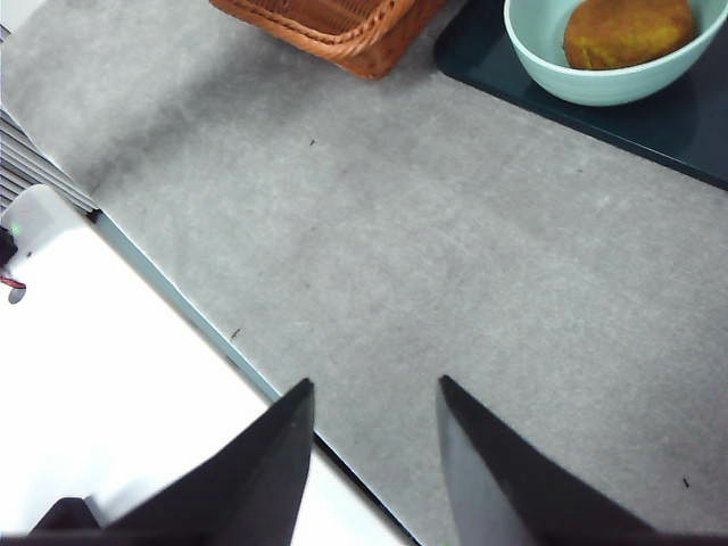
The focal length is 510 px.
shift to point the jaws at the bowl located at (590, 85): 11.8 cm right, then 6.5 cm up
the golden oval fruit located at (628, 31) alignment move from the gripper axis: 14.3 cm right, then 9.3 cm up
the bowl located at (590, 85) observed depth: 28.1 cm
